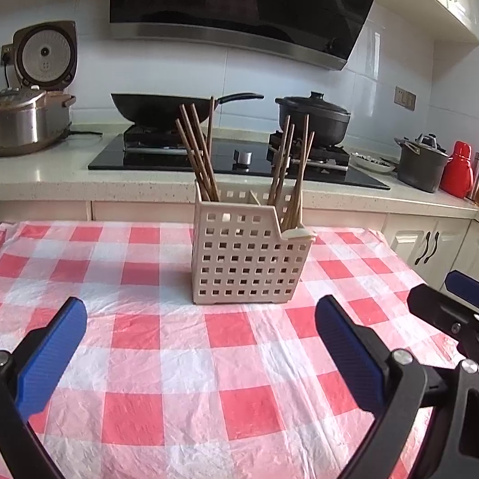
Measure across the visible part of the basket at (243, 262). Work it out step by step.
Real span: about 15.8 cm
Opposite edges: (249, 302), (255, 186)
Span in the image = sqrt((255 - 249)^2 + (302 - 186)^2) = 116 px
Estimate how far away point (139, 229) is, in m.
0.530
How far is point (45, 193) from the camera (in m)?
0.480
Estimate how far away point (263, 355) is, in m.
0.288
